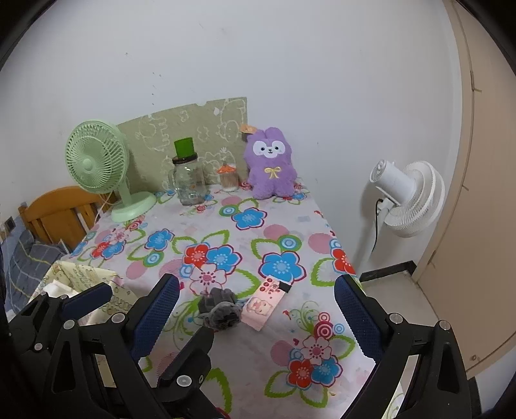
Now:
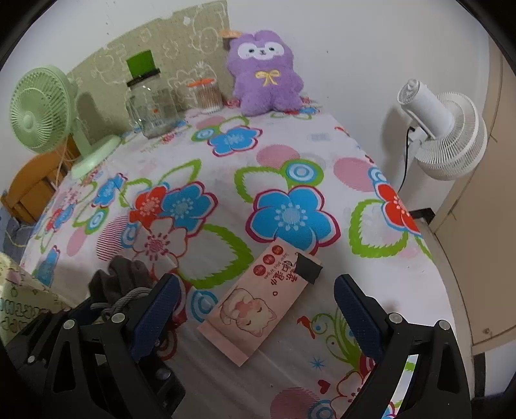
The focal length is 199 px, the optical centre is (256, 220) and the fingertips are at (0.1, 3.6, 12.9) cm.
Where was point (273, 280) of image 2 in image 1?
[269, 292]
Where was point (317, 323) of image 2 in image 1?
[292, 313]
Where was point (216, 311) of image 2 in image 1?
[244, 308]
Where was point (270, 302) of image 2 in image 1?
[269, 301]
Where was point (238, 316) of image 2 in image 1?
[255, 308]
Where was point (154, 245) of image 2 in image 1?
[206, 277]
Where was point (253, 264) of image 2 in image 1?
[259, 286]
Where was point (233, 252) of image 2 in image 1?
[251, 282]
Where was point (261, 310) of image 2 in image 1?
[265, 305]
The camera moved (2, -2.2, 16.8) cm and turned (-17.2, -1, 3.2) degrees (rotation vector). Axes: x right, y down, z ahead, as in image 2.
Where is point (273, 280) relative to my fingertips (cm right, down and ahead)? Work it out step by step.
Match in image 1: (269, 292)
Lens distortion: too large to triangulate
Depth: about 12.9 cm
Right of the camera = (x - centre x) * depth / focal length = (273 - 256) * 12.9 / 199 = 1.1 cm
Down from the camera = (y - centre y) * depth / focal length = (280 - 220) * 12.9 / 199 = 3.9 cm
From the fingertips = (right, down, depth) - fingertips = (1.1, 3.9, 12.9) - (0.1, 3.6, 12.9) = (1.0, 0.3, 0.0) cm
Would the fingertips close on that exact spot? yes
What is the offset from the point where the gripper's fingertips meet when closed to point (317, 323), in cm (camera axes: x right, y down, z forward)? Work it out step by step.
Match in image 1: (292, 313)
Lens distortion: significant, but it mostly cancels in the depth
With the camera's turn undone = (292, 313) rotated by (17.2, 1, -3.2) degrees = (296, 246)
Parallax in y = 246 - 323 = -77 px
Pixels from centre = 246 - 220 = 26 px
Depth = (focal length * move down - pixels from centre * move ahead) / parallax = (199 * (-2.2) - 26 * 16.8) / (-77) = (-437.8 - 436.8) / (-77) = -874.6 / (-77) = 11.4 cm
Right of the camera: about 4.0 cm
Down from the camera: about 6.8 cm
From the fingertips = (right, down, depth) - fingertips = (4.0, 6.8, 11.4) - (0.1, 3.6, 12.9) = (3.9, 3.2, -1.5) cm
Would the fingertips close on that exact spot? no
